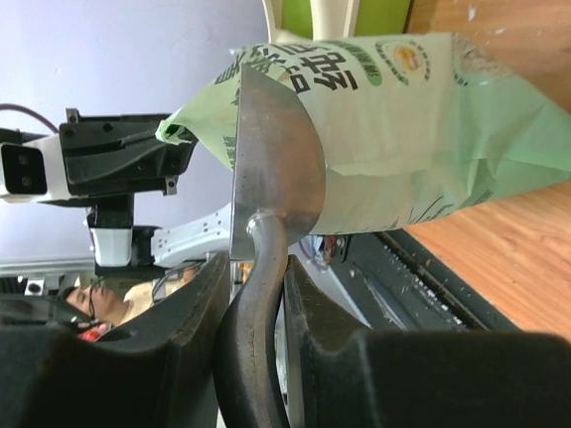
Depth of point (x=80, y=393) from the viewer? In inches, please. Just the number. 1.6
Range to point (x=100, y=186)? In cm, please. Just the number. 33.6
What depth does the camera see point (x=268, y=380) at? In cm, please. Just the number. 8.8
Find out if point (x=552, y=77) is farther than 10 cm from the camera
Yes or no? Yes
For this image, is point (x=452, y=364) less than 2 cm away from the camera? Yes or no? No
